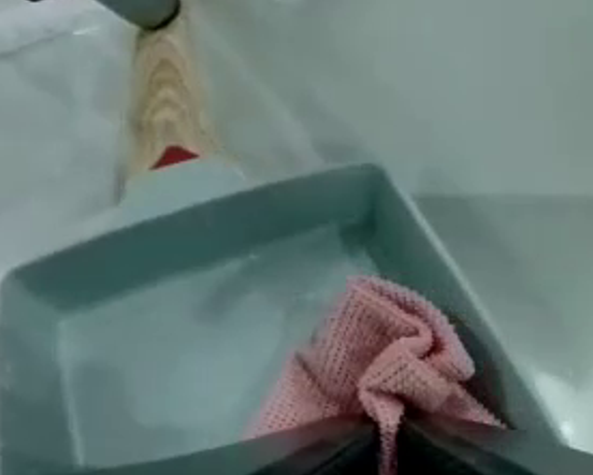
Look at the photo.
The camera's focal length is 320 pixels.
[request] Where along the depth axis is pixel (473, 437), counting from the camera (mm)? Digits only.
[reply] 71
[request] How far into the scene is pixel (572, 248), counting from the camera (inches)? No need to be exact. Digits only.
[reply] 4
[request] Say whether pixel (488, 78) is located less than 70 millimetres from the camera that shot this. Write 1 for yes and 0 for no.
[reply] 0
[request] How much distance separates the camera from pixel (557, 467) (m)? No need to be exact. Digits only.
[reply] 0.05
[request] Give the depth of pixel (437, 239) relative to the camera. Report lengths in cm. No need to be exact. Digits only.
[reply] 10
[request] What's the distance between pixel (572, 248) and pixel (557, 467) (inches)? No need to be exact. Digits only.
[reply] 4
